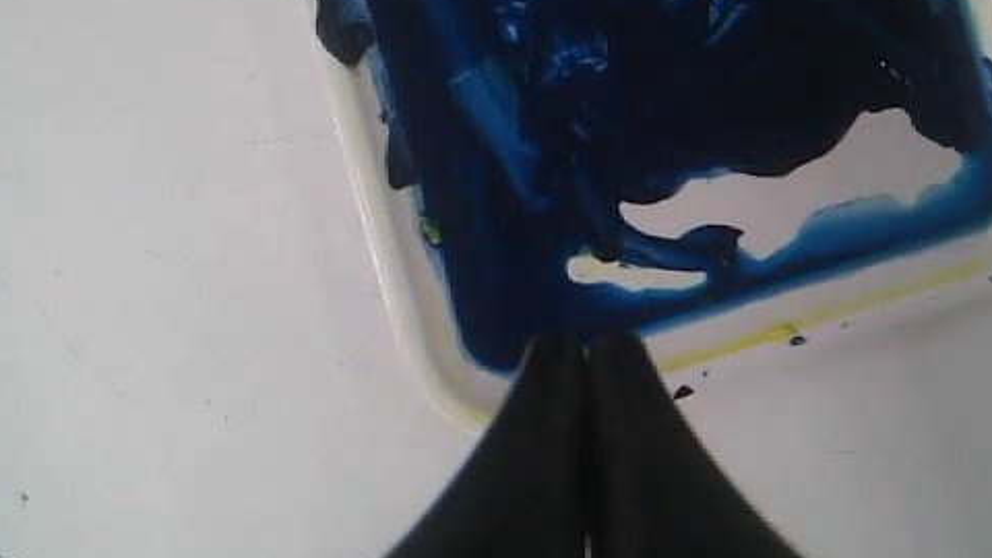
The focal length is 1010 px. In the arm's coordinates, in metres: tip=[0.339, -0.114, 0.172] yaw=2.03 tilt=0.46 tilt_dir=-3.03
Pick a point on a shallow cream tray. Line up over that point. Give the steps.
Shallow cream tray: pixel (393, 290)
Going straight down, the gripper lands at: (482, 298)
Gap right in the picture ≈ -0.023 m
Gap up in the picture ≈ 0.003 m
Picture right, in the arm's axes = (cos(yaw), sin(yaw)) = (cos(2.03), sin(2.03)) = (-0.443, 0.896)
Picture up, in the arm's axes = (-sin(yaw), cos(yaw)) = (-0.896, -0.443)
Move = gap right × picture right + gap up × picture up = -0.023 × (-0.443, 0.896) + 0.003 × (-0.896, -0.443) = (0.008, -0.022) m
Goal = tip + move = (0.339, -0.114) + (0.008, -0.022) = (0.347, -0.136) m
Length of the move = √(0.008² + (-0.022)²) = 0.023 m
Lined up before the move (within 0.02 m)? 0.023 ≥ 0.02, so no
